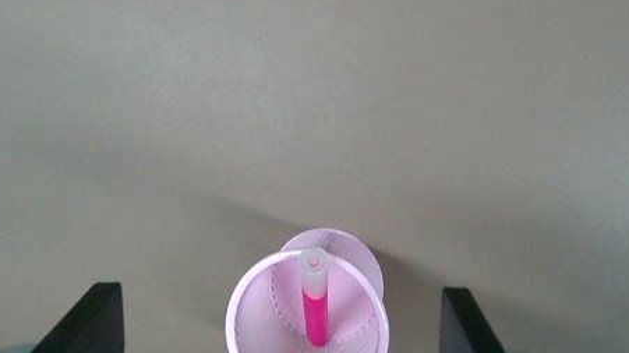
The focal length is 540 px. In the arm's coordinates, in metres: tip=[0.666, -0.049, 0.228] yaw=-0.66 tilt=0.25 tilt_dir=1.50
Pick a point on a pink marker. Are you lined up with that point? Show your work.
Pink marker: at (314, 260)
Where the gripper would land: (332, 257)
Error right in the image: about -0.008 m
Error up in the image: about 0.000 m
Image right, in the arm's axes = (cos(yaw), sin(yaw)) = (cos(-0.66), sin(-0.66)) = (0.790, -0.613)
Image up, in the arm's axes = (-sin(yaw), cos(yaw)) = (0.613, 0.790)
Move = error right * image right + error up * image up = -0.008 * (0.790, -0.613) + 0.000 * (0.613, 0.790) = (-0.006, 0.005) m
New position = tip + move = (0.666, -0.049) + (-0.006, 0.005) = (0.660, -0.044) m
Distance to move = sqrt((-0.006)^2 + 0.005^2) = 0.008 m
Lined up (within 0.02 m)? 0.008 < 0.02, so yes
